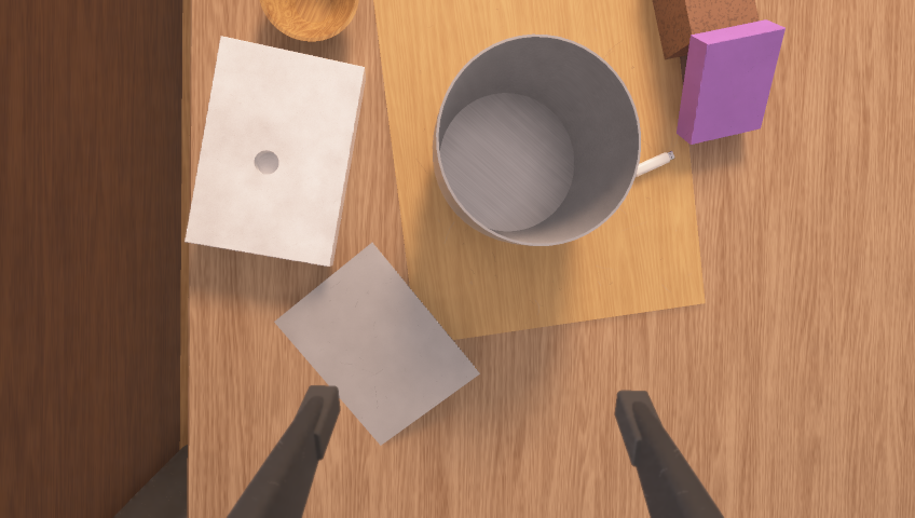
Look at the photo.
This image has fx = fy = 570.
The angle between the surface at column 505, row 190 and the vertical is 90 deg.
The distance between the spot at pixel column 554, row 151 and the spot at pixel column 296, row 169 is 239mm.
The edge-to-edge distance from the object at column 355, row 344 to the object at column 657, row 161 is 239mm.
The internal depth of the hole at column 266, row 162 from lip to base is 13mm.
